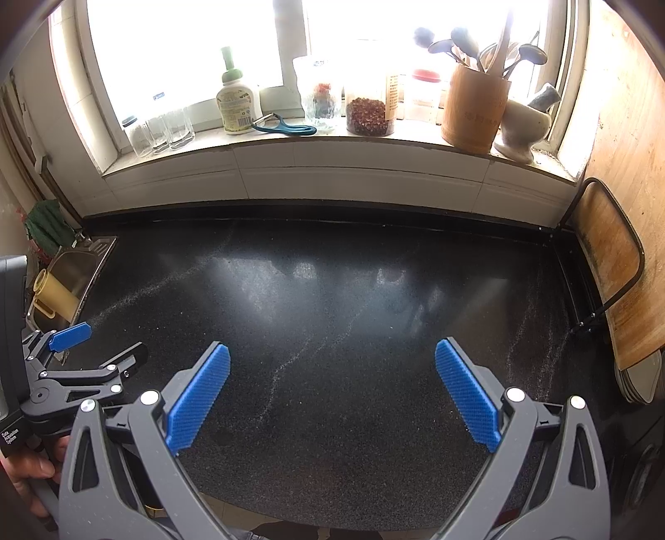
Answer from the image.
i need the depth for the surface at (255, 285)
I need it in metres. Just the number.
0.41
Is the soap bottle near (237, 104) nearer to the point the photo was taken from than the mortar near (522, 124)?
No
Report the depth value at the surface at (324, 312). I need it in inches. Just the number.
15
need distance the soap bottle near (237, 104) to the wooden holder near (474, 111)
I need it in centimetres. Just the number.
38
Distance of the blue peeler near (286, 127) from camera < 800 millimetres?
Yes
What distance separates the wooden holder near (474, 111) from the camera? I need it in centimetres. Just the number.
27
